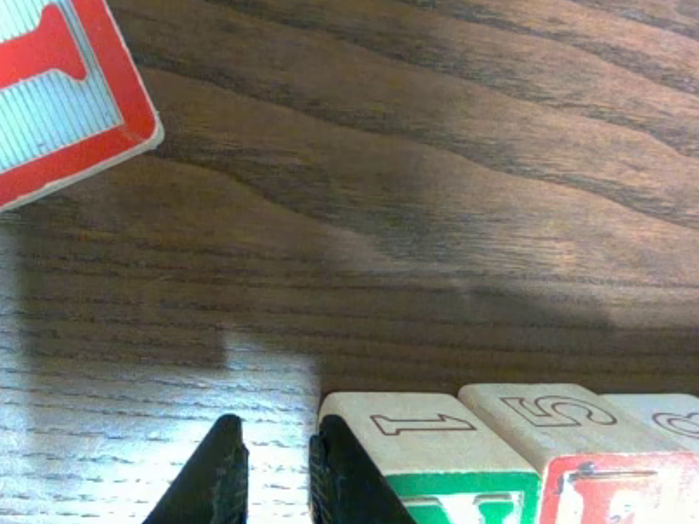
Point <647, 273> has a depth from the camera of 5.3 inches.
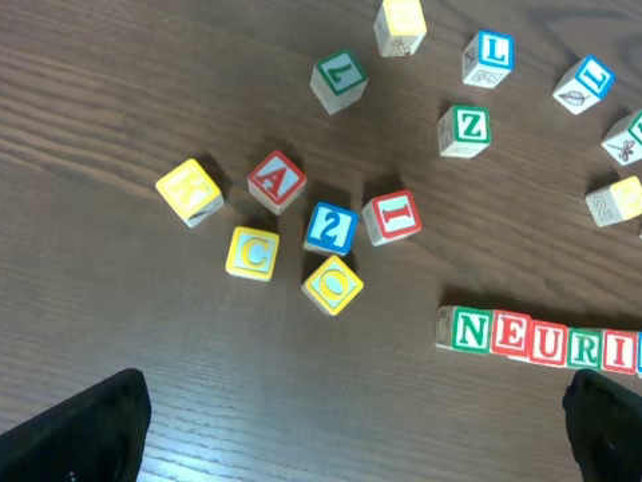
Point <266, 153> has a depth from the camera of 12.9 inches.
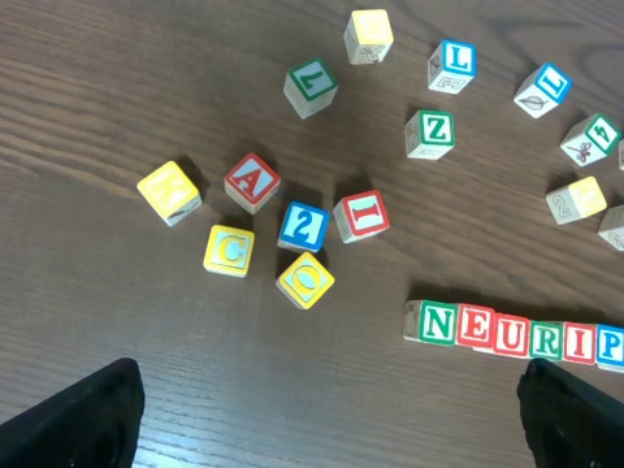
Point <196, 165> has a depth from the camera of 12.9 inches.
